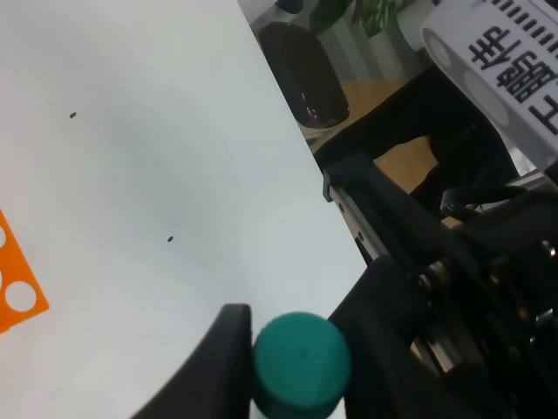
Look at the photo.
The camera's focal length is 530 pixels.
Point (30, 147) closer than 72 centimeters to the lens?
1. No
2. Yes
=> 2. Yes
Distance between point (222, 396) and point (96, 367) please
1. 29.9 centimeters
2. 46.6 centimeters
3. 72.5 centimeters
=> 1. 29.9 centimeters
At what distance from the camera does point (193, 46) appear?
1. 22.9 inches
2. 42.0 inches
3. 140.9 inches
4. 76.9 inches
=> 1. 22.9 inches
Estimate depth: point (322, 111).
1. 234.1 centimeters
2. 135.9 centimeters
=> 2. 135.9 centimeters
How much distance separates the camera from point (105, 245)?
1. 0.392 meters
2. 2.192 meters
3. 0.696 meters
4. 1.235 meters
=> 1. 0.392 meters
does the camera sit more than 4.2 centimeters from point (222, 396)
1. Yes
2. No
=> 1. Yes
